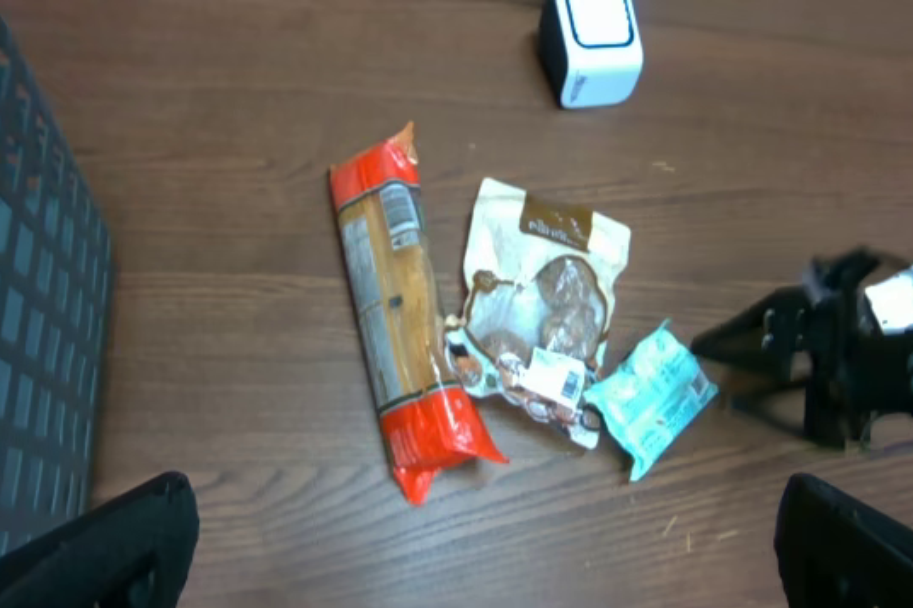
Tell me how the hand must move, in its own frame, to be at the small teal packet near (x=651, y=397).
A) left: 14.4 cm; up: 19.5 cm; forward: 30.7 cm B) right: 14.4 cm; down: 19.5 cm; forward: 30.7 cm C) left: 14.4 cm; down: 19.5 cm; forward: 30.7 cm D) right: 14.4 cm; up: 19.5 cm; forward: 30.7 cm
B)
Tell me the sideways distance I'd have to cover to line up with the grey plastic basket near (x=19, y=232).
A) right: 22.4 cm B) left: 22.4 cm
B)
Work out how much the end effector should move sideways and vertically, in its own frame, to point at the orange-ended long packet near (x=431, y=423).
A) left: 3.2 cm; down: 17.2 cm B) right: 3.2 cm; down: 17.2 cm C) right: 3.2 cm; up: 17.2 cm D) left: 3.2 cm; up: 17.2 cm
A)
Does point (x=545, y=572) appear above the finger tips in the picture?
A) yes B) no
B)
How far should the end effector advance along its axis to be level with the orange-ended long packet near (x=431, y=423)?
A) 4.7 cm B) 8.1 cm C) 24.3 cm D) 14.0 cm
C)
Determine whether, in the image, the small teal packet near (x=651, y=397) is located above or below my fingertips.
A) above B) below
A)
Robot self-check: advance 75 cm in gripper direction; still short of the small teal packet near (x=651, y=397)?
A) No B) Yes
A)
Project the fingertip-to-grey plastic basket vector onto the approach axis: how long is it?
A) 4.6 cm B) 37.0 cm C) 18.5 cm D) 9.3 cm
C)
